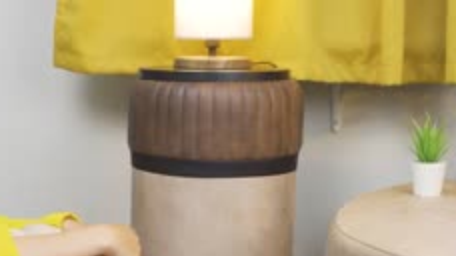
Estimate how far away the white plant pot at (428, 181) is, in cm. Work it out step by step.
Opposite edges: (428, 162), (428, 197)
Real span ≈ 6.0 cm
Apparent span = 197 - 162 = 35 px
Focal length ≈ 1290 px
Distance = focal length × real span / apparent span = 1290 × 6.0 / 35 = 221.1 cm
